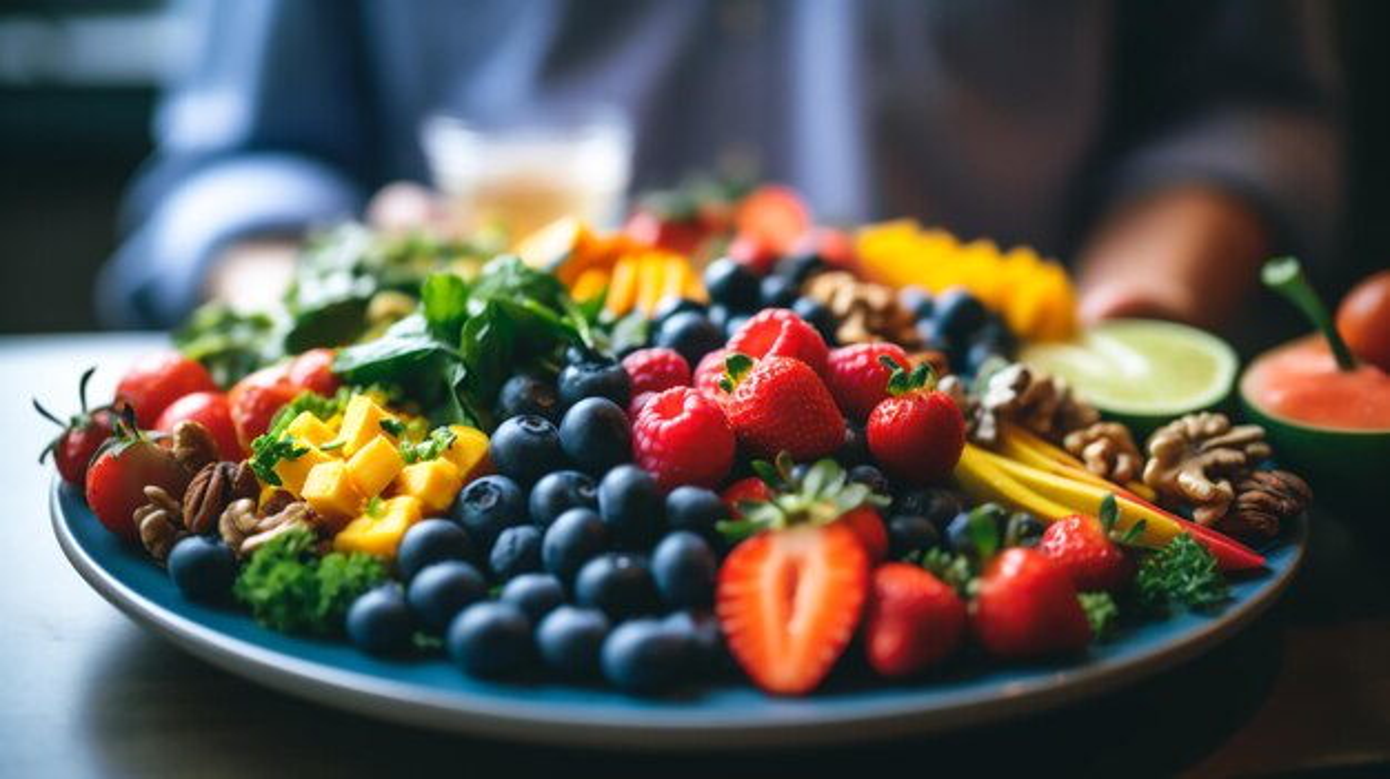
### What's the camera depth reading for the strawberry at pixel <915, 427>?
40.9 centimeters.

### How far is the walnut half at pixel <1202, 462> from me, looking through this camera?
43.7 centimeters.

### How far does the camera sit from the lime half at pixel <1142, 369>?
51.0 centimeters.

### From the camera's point of view, is the sliced strawberry half at pixel <793, 604> or the spot at pixel <467, 373> farther away?
The spot at pixel <467, 373>.

### Kindly provide the distance between the walnut half at pixel <1202, 462> and the strawberry at pixel <915, 427>.
7.4 centimeters.

### How far back from the lens is the fruit platter at pixel <680, 484>?
40.2 centimeters.

### Estimate how far from the lens the spot at pixel <1080, 649> is.
37.2 centimeters.

### At what distance from the camera does the spot at pixel <978, 613> appear?
37.5 centimeters.

